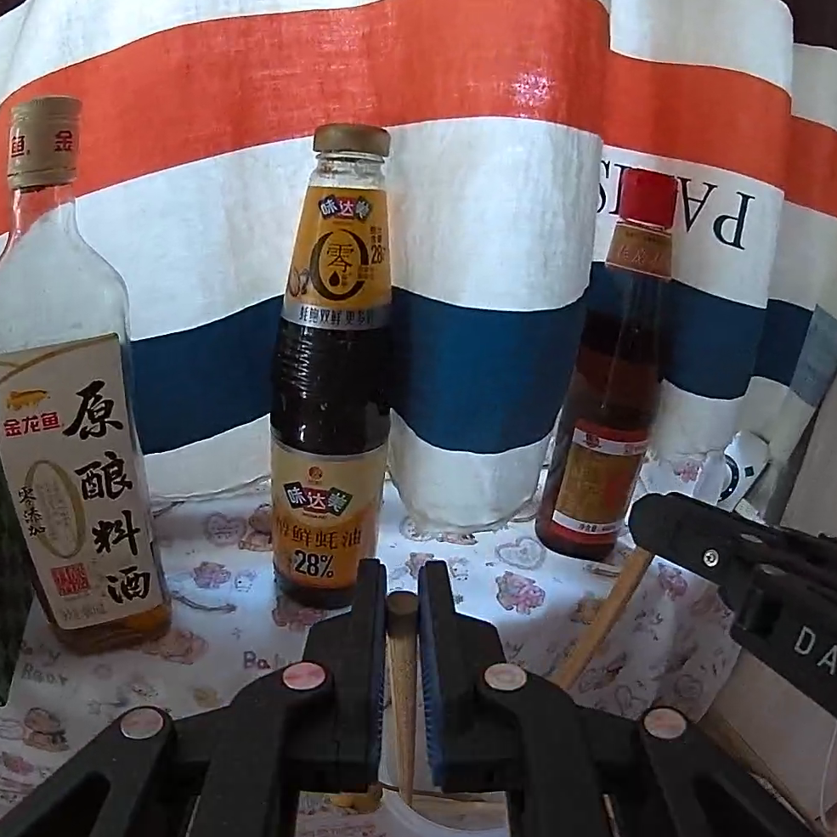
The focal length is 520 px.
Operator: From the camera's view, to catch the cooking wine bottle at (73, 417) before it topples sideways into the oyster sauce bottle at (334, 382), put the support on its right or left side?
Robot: right
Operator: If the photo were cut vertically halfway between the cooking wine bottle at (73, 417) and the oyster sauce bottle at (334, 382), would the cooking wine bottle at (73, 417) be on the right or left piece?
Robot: left
